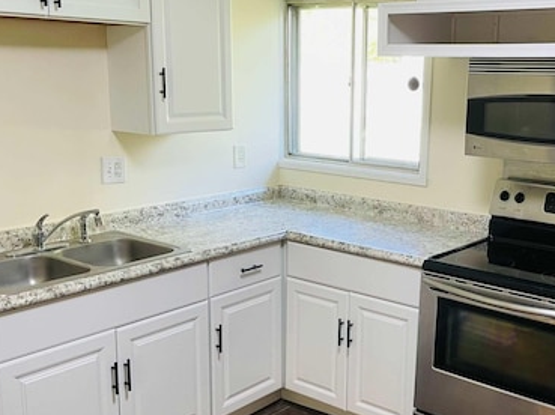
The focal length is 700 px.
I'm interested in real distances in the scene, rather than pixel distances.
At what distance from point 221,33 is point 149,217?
0.91 meters

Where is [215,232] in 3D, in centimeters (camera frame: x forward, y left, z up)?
(320, 27, -11)

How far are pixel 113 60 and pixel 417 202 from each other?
1534mm

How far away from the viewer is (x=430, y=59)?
326 centimetres

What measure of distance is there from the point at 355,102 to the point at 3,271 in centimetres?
189

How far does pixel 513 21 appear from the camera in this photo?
292 centimetres

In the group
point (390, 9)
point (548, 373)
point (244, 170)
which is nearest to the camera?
point (548, 373)

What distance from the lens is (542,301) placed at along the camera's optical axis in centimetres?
233

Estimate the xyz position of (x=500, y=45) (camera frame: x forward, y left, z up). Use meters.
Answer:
(2.50, -0.81, 0.59)

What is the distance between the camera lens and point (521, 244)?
9.46 feet

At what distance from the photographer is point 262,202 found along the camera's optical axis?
392 cm

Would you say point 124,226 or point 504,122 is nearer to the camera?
point 504,122

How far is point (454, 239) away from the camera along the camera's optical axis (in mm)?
3059

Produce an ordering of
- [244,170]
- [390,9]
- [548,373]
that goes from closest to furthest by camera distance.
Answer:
[548,373] < [390,9] < [244,170]

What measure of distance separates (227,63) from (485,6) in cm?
123

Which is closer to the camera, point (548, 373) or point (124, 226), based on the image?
point (548, 373)

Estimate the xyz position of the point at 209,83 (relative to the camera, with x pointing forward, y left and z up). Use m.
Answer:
(3.20, 0.30, 0.55)

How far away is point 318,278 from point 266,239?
0.29 metres

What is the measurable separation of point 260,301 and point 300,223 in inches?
17.2

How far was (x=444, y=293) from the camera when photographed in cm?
262

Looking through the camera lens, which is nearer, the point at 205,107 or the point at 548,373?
the point at 548,373

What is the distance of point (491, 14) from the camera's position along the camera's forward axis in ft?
9.72

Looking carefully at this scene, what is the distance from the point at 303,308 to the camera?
3.22 meters
